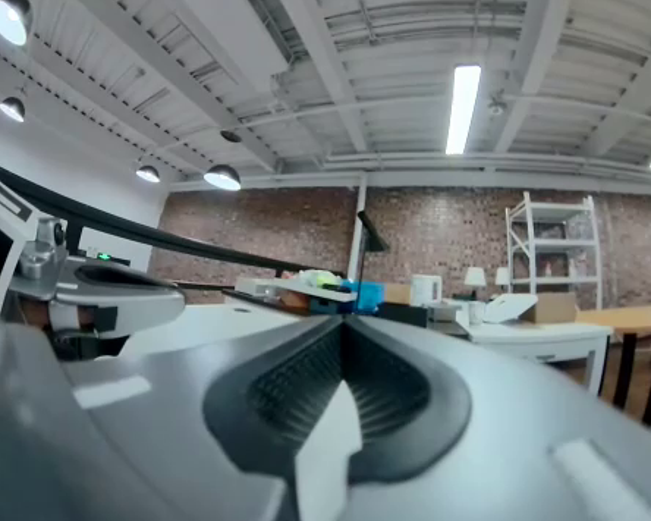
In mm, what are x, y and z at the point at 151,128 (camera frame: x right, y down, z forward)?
(-3479, -2353, 3217)

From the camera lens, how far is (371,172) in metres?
3.291

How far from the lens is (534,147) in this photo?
84.52 inches

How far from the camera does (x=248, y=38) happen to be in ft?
4.112

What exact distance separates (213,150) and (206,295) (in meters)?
3.039

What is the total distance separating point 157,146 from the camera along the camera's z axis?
11.472ft

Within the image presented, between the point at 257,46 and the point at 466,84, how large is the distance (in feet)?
5.930

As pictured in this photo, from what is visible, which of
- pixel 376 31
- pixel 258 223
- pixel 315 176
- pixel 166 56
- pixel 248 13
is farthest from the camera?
pixel 258 223

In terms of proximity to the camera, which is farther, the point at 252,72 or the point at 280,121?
the point at 280,121

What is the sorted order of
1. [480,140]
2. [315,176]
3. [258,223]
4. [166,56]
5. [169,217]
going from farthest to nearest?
[169,217] > [258,223] > [315,176] > [480,140] > [166,56]

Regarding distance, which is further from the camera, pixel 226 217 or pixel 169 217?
pixel 169 217

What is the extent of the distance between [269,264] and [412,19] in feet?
7.762

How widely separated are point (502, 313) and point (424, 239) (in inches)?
84.62

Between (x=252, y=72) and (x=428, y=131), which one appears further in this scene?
(x=428, y=131)

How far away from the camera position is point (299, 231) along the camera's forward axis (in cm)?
370.6

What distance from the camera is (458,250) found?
269.7 cm

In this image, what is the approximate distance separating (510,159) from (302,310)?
313.6cm

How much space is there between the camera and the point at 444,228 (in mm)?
2793

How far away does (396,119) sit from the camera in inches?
95.02

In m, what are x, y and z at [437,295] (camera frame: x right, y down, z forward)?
(0.715, 0.249, 1.346)

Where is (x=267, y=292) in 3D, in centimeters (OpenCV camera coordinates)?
(-33.4, 19.1, 129.1)

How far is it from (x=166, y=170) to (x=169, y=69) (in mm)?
4271

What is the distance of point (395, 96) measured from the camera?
2017 millimetres
